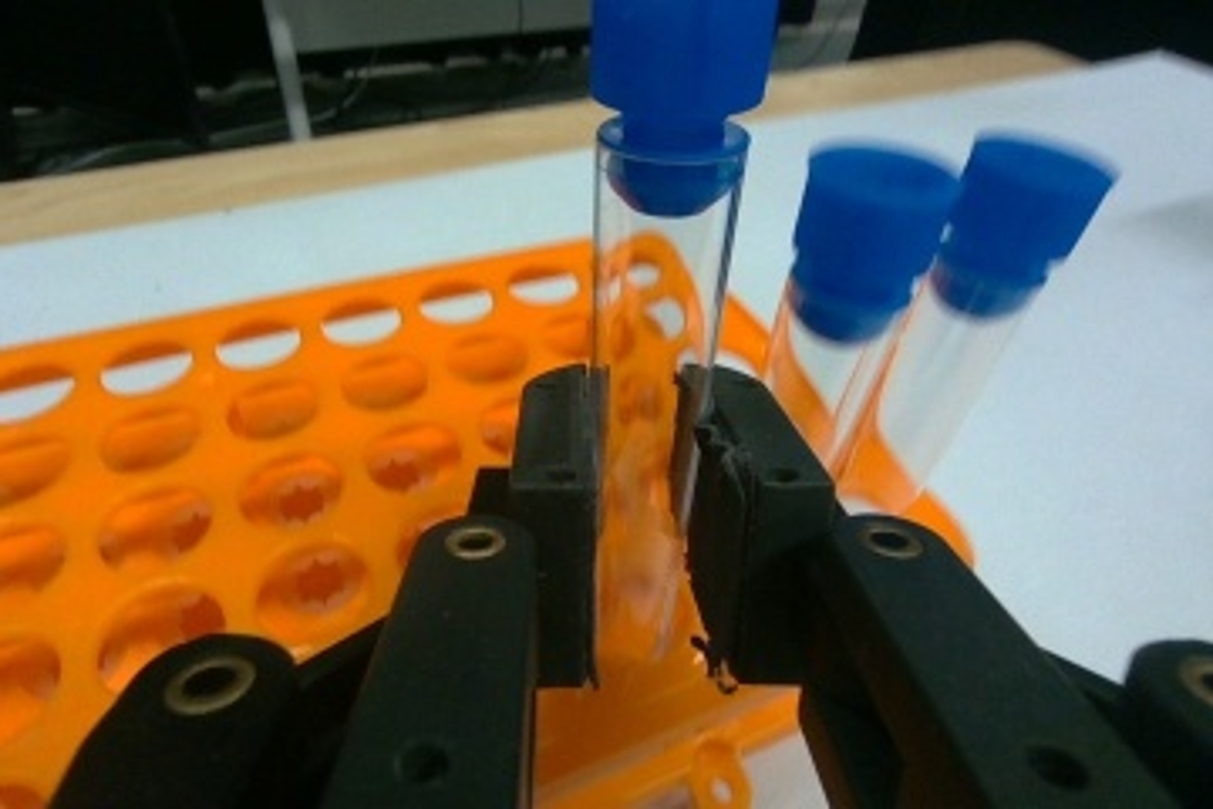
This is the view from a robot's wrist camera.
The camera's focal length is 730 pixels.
Operator: On a mirror-reversed display of this view, which side of the blue cap located at (881, 193) would the blue-capped test tube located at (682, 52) show up on, right or left?
[A] left
[B] right
Robot: B
Operator: In a Ken Burns effect going from the blue cap located at (881, 193) to the blue-capped test tube, does the view drift left or right?
[A] left
[B] right
Robot: A
